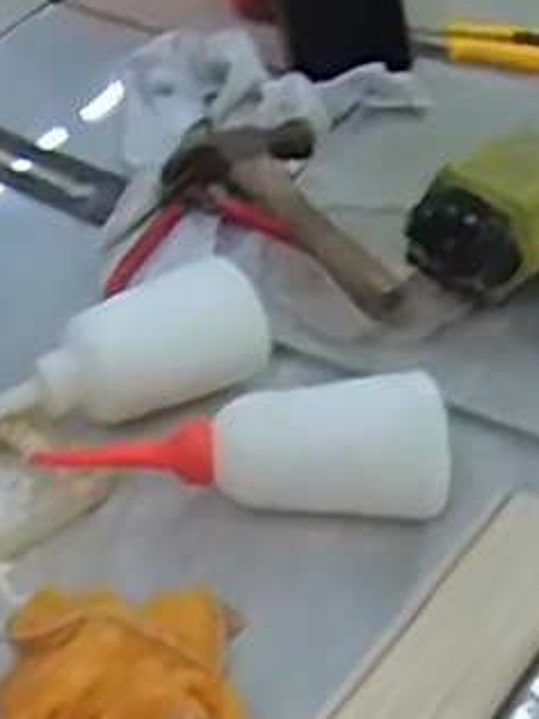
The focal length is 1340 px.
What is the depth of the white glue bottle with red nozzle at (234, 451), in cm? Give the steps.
Edge pixels: (35, 453), (451, 451)
Real size ≈ 18.5 cm
Size in the image = sqrt((451 - 35)^2 + (453 - 451)^2) = 416 px
Depth = focal length * real size / size in the image = 1340 * 18.5 / 416 = 59.6 cm
